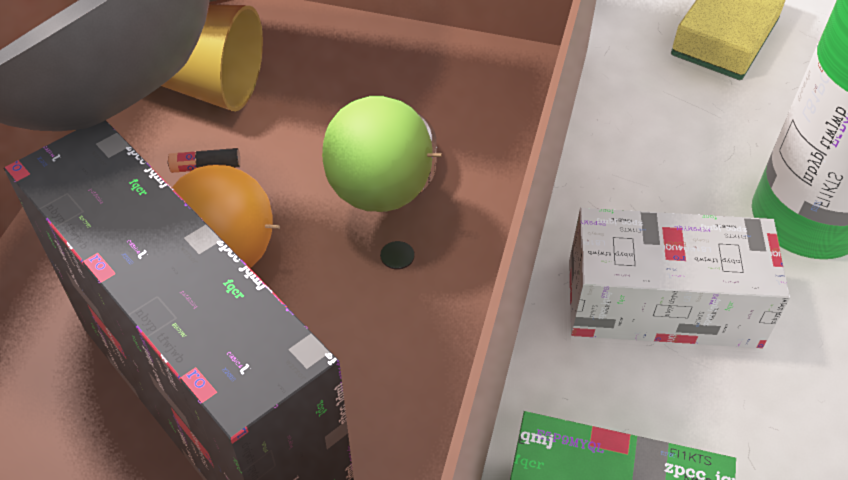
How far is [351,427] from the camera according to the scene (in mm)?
618

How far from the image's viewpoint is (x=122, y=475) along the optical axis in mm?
596

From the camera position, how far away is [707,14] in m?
0.84

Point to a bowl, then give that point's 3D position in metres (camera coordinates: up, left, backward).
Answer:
[95,61], at (0.093, 0.171, -0.489)

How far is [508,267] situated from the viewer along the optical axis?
42.9 centimetres

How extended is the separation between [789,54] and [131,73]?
60.8 cm

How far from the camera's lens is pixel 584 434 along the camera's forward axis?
21.12 inches

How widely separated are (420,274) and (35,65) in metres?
0.31

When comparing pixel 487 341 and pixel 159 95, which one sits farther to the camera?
pixel 159 95

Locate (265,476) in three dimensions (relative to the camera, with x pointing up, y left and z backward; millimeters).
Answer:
(-120, 80, -476)

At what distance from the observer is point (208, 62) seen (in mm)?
741

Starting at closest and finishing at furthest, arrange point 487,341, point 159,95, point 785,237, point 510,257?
point 487,341 → point 510,257 → point 785,237 → point 159,95

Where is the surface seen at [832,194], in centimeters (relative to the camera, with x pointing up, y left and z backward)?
(3.2, -28.6, -65.8)

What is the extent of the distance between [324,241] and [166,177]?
0.15 metres

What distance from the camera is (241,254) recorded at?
0.65 m

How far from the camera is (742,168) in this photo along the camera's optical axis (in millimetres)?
769

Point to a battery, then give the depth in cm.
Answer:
(203, 159), 67.8 cm

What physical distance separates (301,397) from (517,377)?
23.0 centimetres

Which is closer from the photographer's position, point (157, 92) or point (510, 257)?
point (510, 257)
